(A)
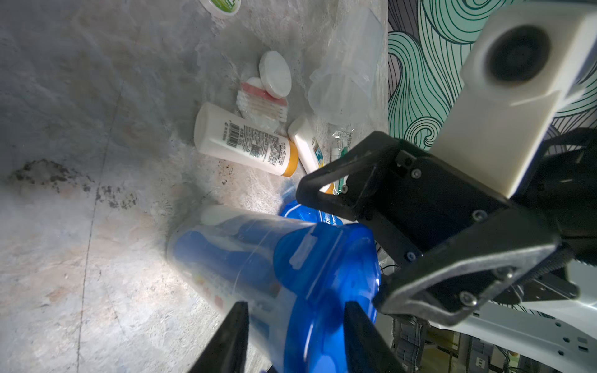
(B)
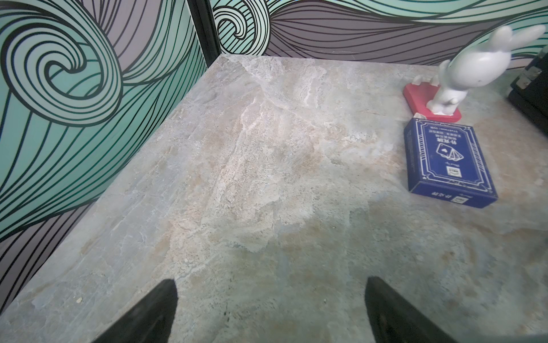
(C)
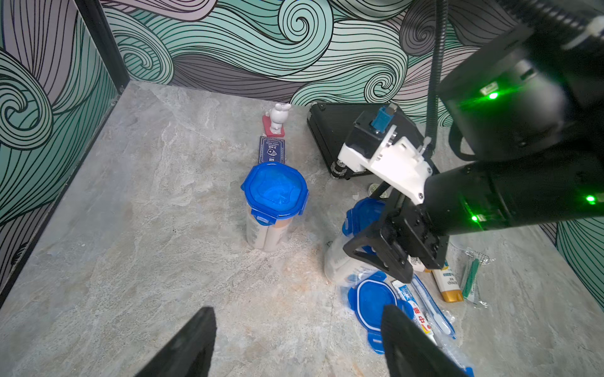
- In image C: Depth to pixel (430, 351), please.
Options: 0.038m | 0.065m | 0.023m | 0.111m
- 0.065m
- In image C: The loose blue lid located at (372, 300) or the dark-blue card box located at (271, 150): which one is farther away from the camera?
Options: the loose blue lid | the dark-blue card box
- the dark-blue card box
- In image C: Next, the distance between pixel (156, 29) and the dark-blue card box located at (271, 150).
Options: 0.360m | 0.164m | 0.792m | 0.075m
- 0.360m
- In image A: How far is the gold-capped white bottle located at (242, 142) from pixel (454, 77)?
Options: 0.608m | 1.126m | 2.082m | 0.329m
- 0.608m
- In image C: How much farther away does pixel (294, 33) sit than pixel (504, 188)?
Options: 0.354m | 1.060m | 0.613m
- 0.354m
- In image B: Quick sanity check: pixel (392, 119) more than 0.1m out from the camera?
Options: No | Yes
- Yes
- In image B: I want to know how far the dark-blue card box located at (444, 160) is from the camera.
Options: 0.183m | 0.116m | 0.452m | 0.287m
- 0.183m
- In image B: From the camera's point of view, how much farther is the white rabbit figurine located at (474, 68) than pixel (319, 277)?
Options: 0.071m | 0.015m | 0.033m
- 0.033m
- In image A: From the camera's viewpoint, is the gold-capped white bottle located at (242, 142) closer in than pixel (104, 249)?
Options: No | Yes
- No
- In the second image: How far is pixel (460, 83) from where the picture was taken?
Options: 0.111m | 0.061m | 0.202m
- 0.202m
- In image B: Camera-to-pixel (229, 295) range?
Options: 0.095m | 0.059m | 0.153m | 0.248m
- 0.153m
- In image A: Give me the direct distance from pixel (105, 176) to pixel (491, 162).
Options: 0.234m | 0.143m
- 0.234m
